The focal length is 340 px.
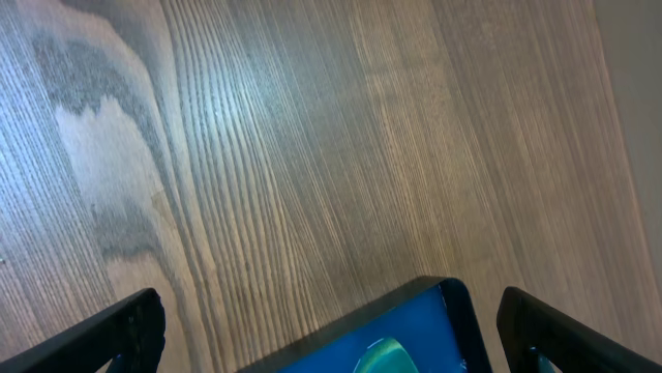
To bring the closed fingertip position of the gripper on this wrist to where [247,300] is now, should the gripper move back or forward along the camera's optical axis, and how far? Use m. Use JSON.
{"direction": "forward", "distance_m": 0.203}

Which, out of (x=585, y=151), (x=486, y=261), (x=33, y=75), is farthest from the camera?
(x=585, y=151)

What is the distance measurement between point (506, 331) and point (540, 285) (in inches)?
15.59

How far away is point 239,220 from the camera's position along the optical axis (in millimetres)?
298

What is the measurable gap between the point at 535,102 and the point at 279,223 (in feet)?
1.16

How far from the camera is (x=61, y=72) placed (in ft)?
0.85

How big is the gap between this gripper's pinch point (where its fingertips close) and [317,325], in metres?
0.24

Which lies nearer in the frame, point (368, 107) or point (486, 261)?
point (368, 107)

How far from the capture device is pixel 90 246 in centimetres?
26.1

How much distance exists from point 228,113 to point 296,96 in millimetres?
65

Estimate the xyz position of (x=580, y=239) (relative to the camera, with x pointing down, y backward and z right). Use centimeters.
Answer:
(6.9, -44.1, 33.1)

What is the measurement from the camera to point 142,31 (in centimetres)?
27.7

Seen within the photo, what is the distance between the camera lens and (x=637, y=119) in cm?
45.1

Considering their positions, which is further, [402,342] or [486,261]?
[486,261]

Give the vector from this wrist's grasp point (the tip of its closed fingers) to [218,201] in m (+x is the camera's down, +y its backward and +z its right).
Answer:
(-0.021, -0.198, -0.098)

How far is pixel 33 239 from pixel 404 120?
340 millimetres

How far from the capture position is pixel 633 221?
47.6cm

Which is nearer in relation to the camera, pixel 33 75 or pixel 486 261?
pixel 33 75

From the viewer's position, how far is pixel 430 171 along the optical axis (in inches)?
14.43

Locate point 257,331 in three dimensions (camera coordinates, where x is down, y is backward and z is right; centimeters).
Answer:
(12.9, -30.0, -6.7)

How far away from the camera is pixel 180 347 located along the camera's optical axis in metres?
0.28

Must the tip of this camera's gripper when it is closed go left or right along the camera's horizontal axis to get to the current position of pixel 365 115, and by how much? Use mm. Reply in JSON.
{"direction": "right", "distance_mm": 36}

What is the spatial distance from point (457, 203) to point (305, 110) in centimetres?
19.8

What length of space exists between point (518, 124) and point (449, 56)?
0.408ft

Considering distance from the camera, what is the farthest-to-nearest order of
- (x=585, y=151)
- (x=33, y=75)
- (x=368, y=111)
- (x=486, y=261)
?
(x=585, y=151) > (x=486, y=261) > (x=368, y=111) > (x=33, y=75)

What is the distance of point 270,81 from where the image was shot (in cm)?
31.1

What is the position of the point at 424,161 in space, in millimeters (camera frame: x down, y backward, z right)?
(-29, -364, 101)
